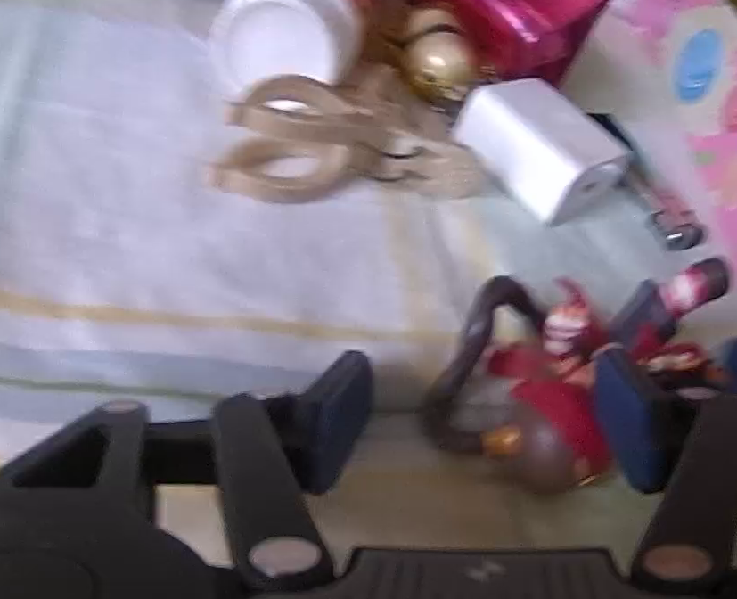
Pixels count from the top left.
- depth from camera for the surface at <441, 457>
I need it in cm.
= 15.9
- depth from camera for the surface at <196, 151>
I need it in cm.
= 20.2
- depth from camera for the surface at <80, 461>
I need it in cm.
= 9.0
